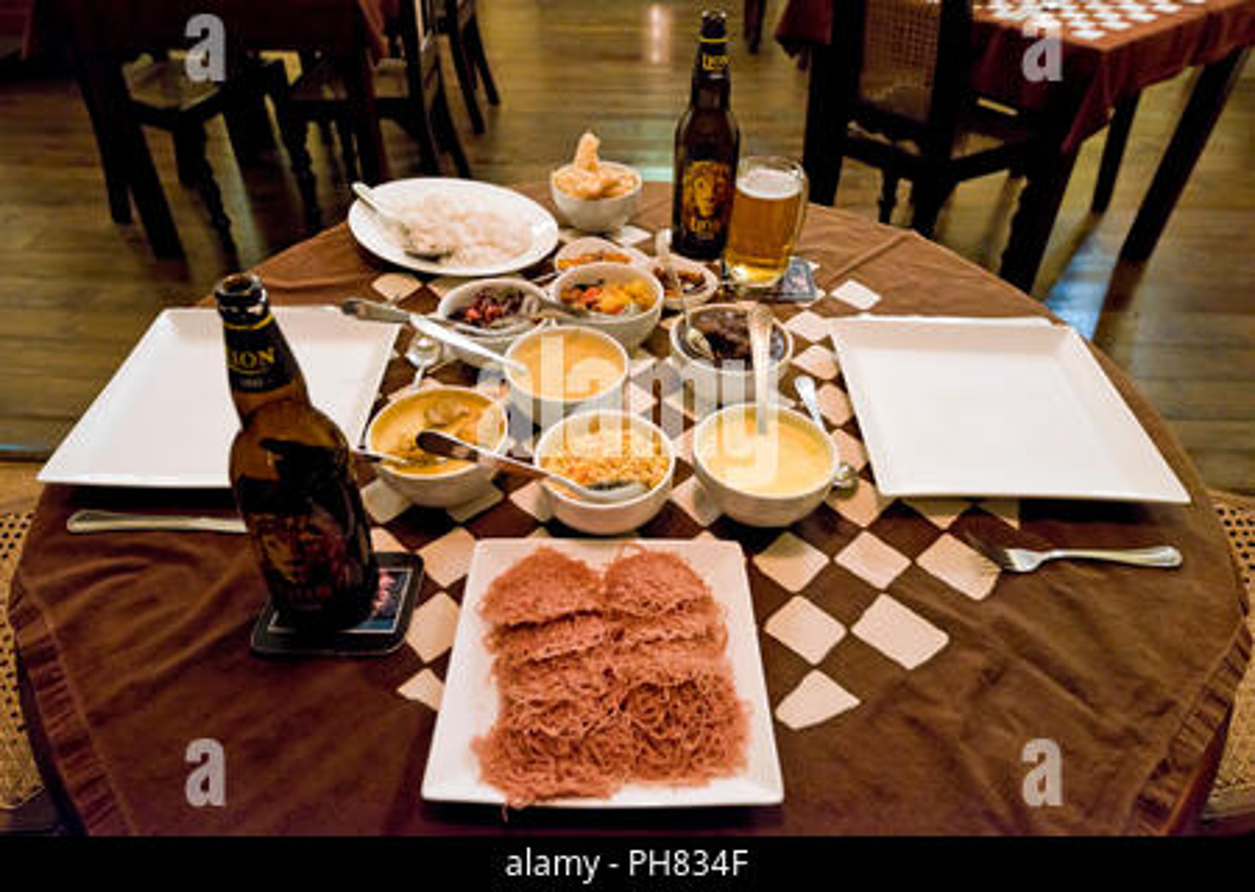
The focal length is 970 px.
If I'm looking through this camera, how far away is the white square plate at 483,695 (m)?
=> Roughly 0.664 metres
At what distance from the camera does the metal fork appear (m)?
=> Roughly 0.770 metres
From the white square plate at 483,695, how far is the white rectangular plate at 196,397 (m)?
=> Roughly 0.433 metres
